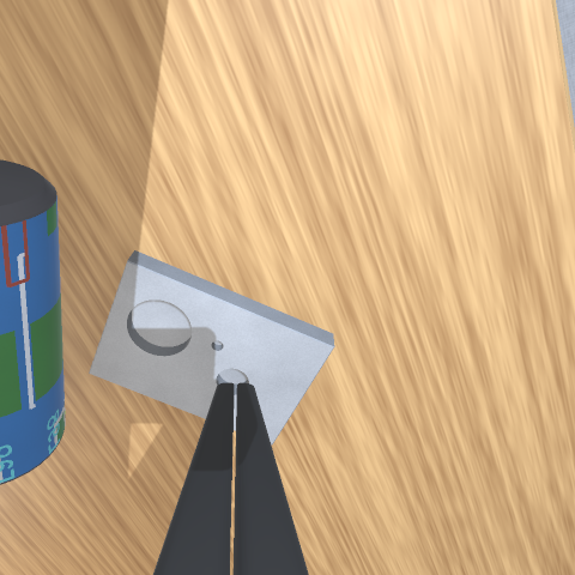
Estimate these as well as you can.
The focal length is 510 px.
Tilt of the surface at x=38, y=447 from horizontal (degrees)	67 degrees
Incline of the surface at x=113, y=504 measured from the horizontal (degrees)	0 degrees
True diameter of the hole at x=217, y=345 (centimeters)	0.5cm
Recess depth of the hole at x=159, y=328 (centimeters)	0.7cm
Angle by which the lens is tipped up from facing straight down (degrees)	28 degrees
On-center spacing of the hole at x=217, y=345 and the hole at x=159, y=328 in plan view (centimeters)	2.7cm
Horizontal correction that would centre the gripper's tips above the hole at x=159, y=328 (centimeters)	4.9cm
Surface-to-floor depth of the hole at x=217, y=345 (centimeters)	0.4cm
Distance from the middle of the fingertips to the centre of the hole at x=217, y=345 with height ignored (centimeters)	3.6cm
